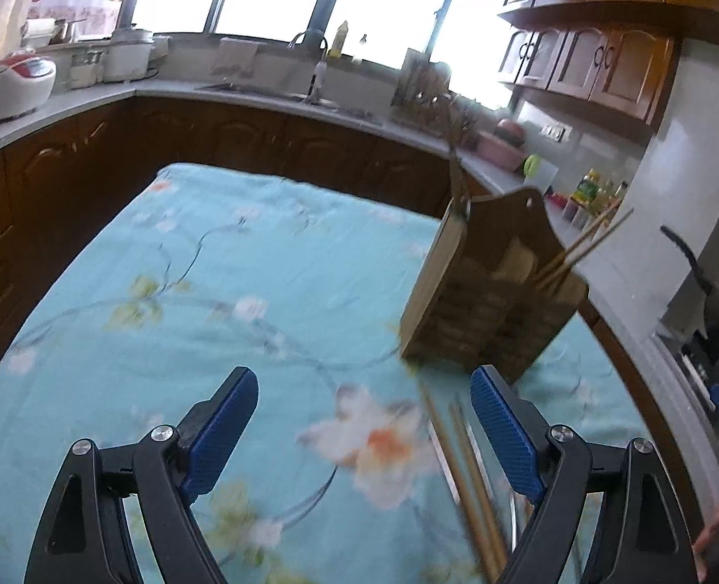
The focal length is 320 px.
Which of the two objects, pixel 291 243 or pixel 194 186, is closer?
pixel 291 243

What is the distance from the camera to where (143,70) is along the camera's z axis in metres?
1.035

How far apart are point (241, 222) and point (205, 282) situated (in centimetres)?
13.0

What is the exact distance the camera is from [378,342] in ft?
0.986

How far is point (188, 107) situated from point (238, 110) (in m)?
0.217

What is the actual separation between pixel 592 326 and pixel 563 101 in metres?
1.125

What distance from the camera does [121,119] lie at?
2.820 feet

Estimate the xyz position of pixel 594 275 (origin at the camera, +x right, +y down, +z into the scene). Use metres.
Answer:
(0.511, -0.032, 0.555)

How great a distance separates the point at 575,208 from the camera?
0.923 metres

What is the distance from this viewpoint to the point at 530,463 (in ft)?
0.212

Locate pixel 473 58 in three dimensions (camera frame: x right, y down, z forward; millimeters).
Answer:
(683, -1396, 1442)

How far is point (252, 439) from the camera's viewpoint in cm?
18.9

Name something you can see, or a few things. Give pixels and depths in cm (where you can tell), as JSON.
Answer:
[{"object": "wooden utensil holder", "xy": [490, 302], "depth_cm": 24.8}, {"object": "table", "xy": [197, 281], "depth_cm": 28.4}, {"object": "wooden-handled fork", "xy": [454, 173]}]

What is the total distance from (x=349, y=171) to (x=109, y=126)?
1003 millimetres

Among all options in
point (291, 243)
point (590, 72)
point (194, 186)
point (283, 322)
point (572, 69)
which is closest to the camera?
point (283, 322)

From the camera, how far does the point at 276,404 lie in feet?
0.714

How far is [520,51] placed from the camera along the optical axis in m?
1.134

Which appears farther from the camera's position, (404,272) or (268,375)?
(404,272)
